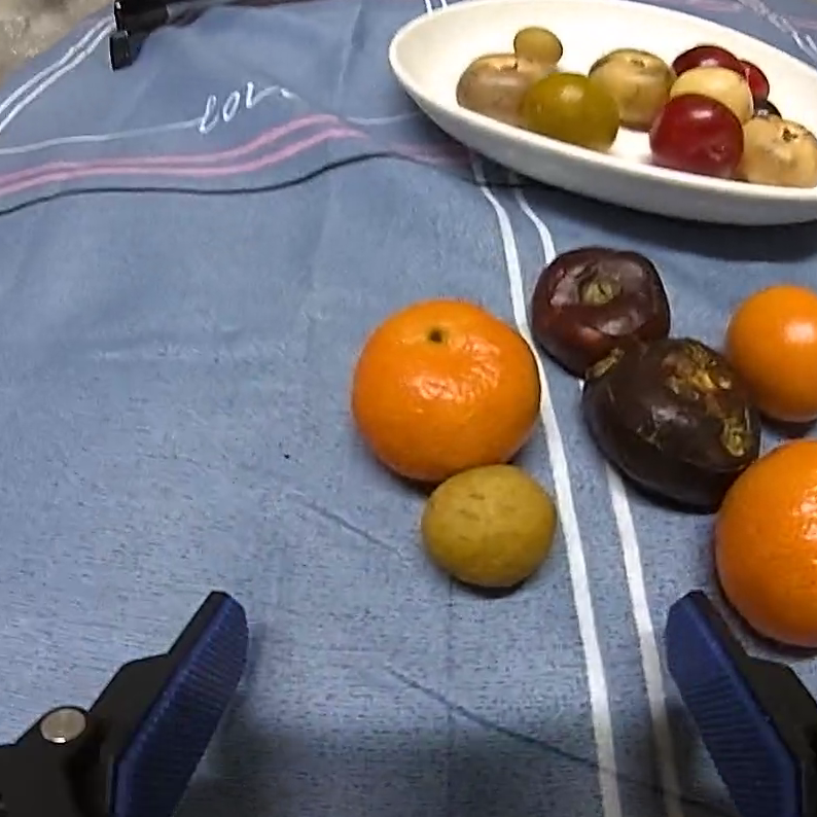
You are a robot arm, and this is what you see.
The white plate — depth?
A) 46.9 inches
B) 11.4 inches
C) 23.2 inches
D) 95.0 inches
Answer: B
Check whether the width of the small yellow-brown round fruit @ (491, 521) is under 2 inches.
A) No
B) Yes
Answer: B
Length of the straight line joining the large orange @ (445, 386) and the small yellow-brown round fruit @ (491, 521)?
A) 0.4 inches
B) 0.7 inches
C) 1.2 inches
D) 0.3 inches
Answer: C
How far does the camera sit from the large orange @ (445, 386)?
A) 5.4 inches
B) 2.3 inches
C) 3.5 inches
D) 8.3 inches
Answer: A
